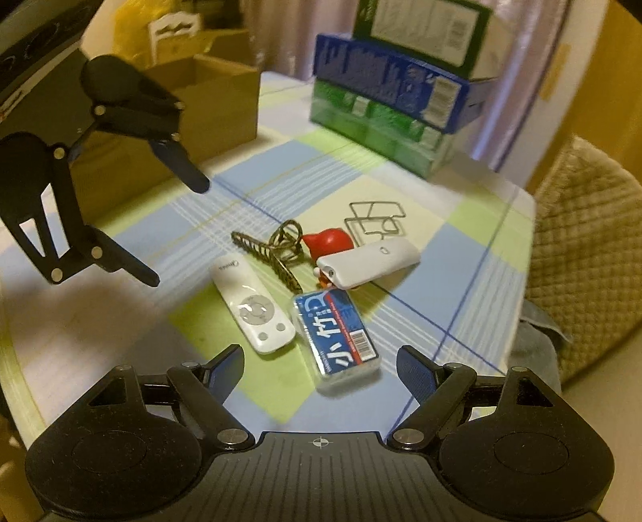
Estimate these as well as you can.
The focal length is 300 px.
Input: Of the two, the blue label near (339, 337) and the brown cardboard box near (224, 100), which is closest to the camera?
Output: The blue label.
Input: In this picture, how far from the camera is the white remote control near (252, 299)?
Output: 27.1 centimeters.
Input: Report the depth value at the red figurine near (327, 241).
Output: 29.7 centimeters.
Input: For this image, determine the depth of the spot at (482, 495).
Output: 3.7 centimeters.
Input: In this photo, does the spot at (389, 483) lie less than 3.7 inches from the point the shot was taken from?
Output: Yes.
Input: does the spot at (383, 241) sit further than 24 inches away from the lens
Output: No.
